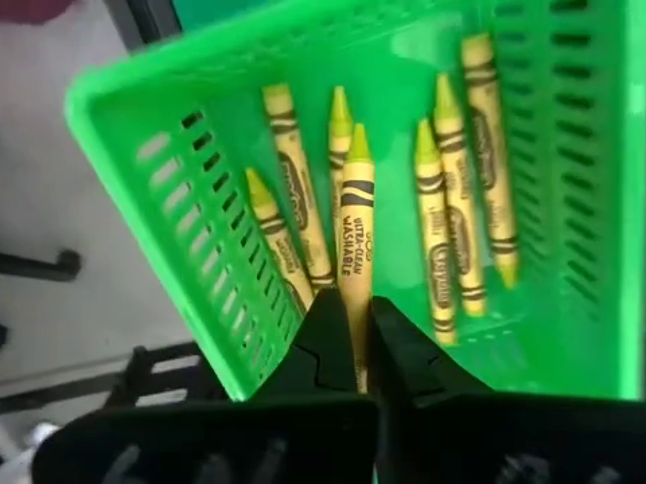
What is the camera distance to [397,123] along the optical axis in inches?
5.53

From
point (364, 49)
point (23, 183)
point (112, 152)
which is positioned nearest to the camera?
point (112, 152)

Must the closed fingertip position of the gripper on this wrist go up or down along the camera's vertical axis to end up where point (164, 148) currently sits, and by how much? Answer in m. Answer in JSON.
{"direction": "up", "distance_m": 0.043}

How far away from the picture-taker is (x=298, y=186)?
14.2 cm

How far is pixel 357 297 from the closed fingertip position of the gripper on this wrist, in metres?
0.010

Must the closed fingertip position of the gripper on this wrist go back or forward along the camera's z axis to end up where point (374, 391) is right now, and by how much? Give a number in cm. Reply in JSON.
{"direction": "back", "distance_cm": 2.6}

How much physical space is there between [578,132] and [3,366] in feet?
5.089

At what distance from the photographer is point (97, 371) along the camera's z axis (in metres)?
1.225

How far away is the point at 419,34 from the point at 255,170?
0.065 m

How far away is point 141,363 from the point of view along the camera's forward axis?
0.425 m

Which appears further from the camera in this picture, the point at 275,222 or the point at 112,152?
the point at 275,222

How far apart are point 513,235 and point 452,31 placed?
0.231 feet

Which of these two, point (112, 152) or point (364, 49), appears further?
point (364, 49)

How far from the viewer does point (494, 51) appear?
0.129 m

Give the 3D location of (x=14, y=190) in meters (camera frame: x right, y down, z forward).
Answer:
(-0.688, -0.115, 0.950)

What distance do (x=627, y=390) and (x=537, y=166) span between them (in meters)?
0.067

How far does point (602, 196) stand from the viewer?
0.103 meters

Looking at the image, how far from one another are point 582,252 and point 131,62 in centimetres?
12.0

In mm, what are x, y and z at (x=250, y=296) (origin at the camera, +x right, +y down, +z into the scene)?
(-23, 17, 137)

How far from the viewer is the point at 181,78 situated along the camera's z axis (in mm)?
99

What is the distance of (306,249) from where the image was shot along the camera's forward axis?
15.2cm

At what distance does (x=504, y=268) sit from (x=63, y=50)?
3.066 ft

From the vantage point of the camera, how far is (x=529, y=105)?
121 millimetres

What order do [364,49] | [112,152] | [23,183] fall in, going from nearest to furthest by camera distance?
[112,152]
[364,49]
[23,183]

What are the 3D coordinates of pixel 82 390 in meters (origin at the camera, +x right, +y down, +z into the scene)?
(-0.719, 0.445, 1.278)

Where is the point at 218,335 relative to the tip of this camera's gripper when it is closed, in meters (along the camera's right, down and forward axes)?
(-0.036, 0.005, 0.005)
